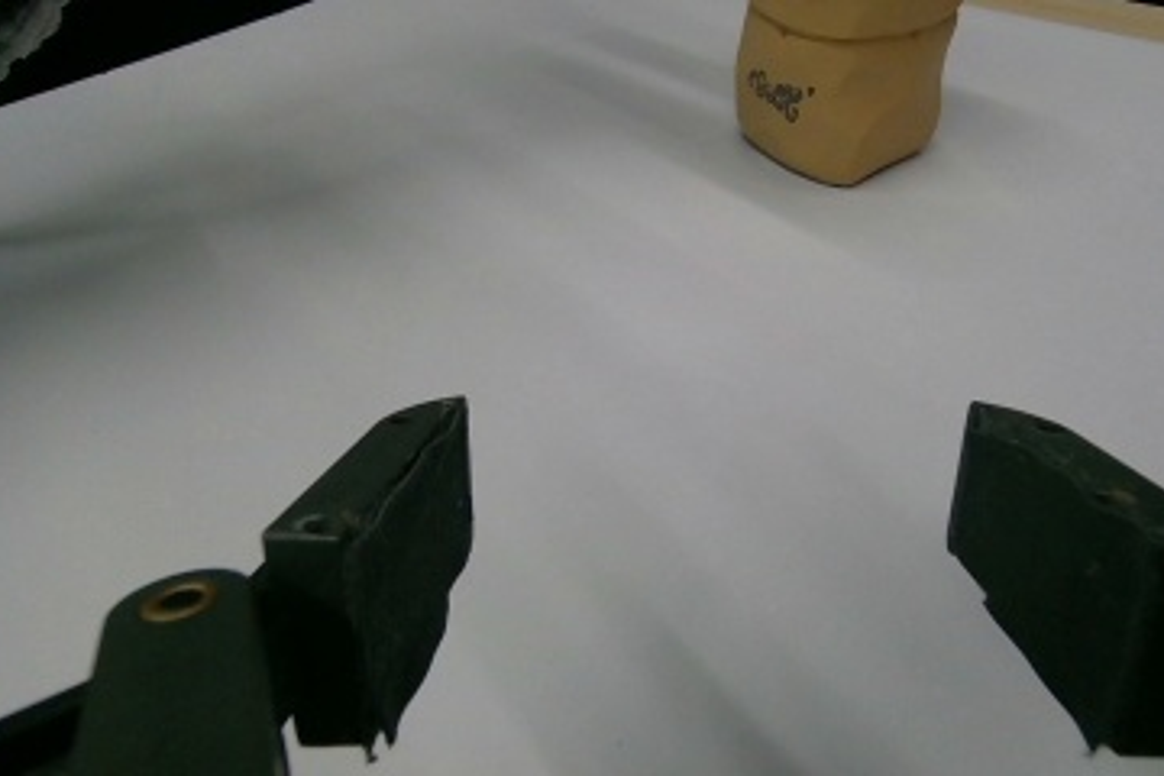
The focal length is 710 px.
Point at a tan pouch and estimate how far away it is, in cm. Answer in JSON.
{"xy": [842, 98], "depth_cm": 25.6}
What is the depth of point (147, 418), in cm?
24.4
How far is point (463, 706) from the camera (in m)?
0.162
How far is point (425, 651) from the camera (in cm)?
8.2
